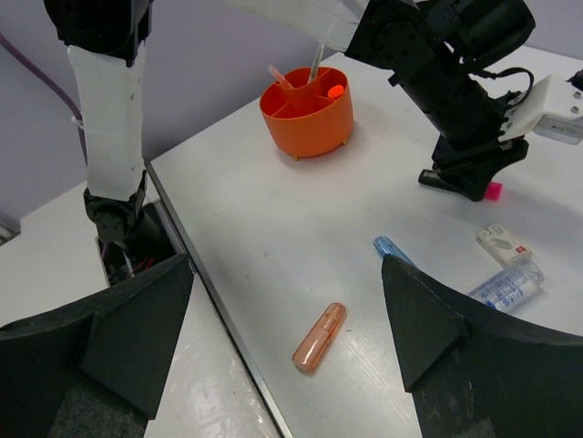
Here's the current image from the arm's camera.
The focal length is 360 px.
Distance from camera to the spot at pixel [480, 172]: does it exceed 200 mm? Yes.
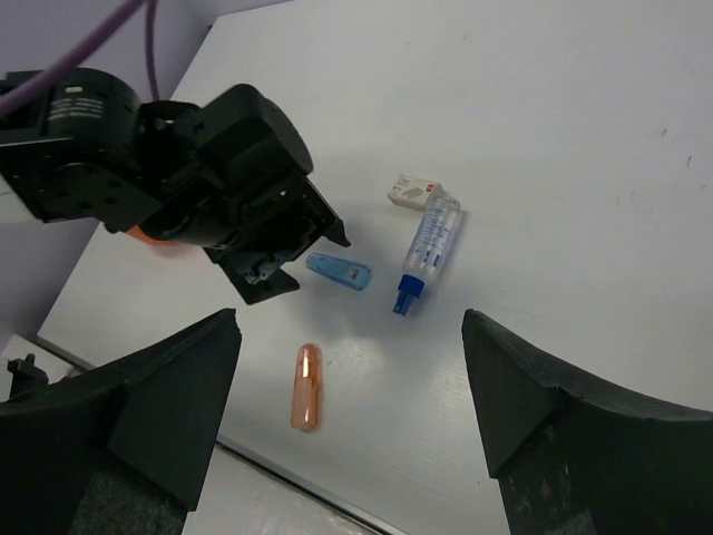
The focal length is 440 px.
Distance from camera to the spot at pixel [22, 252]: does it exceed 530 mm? Yes.
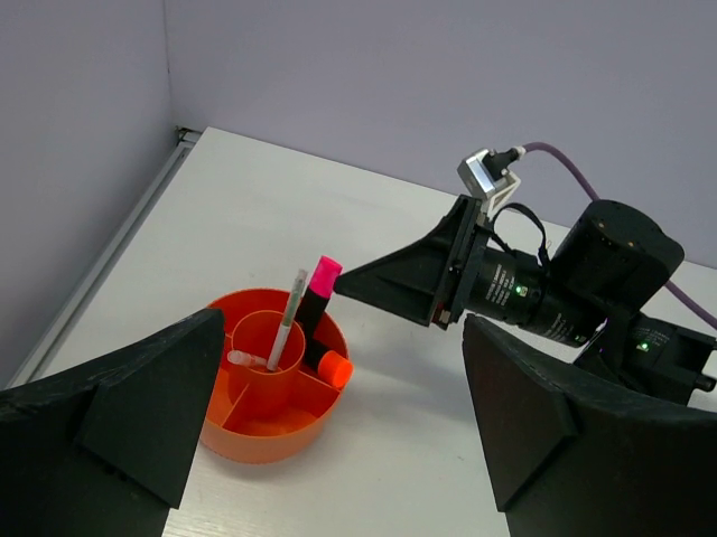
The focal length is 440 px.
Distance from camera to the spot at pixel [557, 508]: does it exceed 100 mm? No.
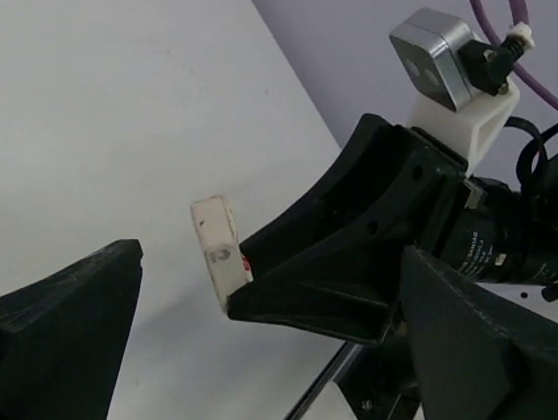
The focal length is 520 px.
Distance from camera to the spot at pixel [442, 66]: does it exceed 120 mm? Yes.
